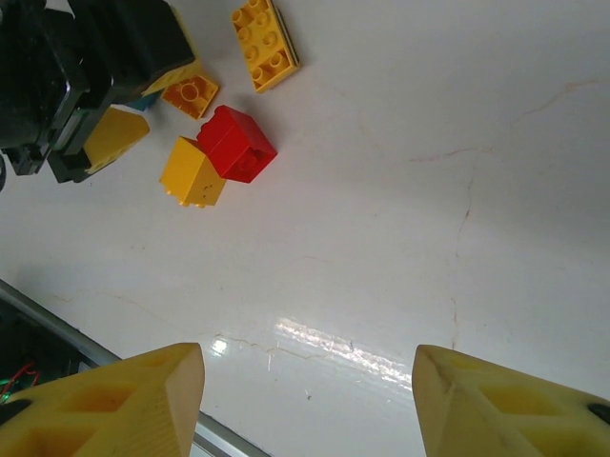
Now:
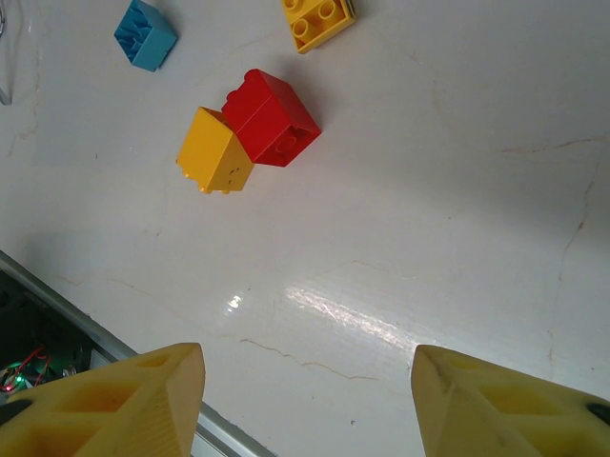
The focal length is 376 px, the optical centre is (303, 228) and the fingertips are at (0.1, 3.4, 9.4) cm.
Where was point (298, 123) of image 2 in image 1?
[257, 145]
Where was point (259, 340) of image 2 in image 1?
[230, 333]
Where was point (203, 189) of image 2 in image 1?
[182, 203]
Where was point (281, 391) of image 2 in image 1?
[249, 378]
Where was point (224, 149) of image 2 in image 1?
[198, 167]
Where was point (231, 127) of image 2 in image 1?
[203, 150]
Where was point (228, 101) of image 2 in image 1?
[201, 130]
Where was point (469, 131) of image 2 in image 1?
[386, 147]
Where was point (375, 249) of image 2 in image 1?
[321, 245]
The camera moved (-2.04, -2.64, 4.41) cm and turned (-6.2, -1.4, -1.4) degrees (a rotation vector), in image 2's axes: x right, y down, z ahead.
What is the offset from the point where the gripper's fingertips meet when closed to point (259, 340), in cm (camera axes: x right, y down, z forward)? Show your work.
In image 1: (230, 333)
Lens distortion: small
With the camera's turn undone = (230, 333) rotated by (6.2, 1.4, 1.4) degrees = (239, 288)
Shift in y = 288 - 340 = -52 px
Pixels from centre = 288 - 228 = 60 px
Depth = (focal length * move down - pixels from centre * move ahead) / shift = (376 * (-2.64) - 60 * 4.41) / (-52) = (-992.64 - 264.6) / (-52) = -1257.24 / (-52) = 24.2 cm
Right of the camera = (x - centre x) * depth / focal length = (259 - 303) * 24.2 / 376 = -2.8 cm
Down from the camera = (y - centre y) * depth / focal length = (340 - 228) * 24.2 / 376 = 7.2 cm
Offset = (right, down, depth) - fingertips = (-2.8, 7.2, 24.2) - (0.1, 3.4, 9.4) = (-2.9, 3.8, 14.8) cm
If I closed now, would that point be between the fingertips? no
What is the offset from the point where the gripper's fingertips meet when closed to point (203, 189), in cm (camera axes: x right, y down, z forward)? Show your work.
In image 1: (182, 203)
Lens distortion: small
With the camera's turn undone = (182, 203) rotated by (6.2, 1.4, 1.4) degrees = (192, 159)
Shift in y = 159 - 189 = -30 px
Pixels from centre = 159 - 228 = -69 px
Depth = (focal length * move down - pixels from centre * move ahead) / shift = (376 * (-2.64) - (-69) * 4.41) / (-30) = (-992.64 - (-304.29)) / (-30) = -688.35 / (-30) = 22.9 cm
Right of the camera = (x - centre x) * depth / focal length = (203 - 303) * 22.9 / 376 = -6.1 cm
Down from the camera = (y - centre y) * depth / focal length = (189 - 228) * 22.9 / 376 = -2.4 cm
Offset = (right, down, depth) - fingertips = (-6.1, -2.4, 22.9) - (0.1, 3.4, 9.4) = (-6.2, -5.8, 13.5) cm
If I closed now, would that point be between the fingertips? no
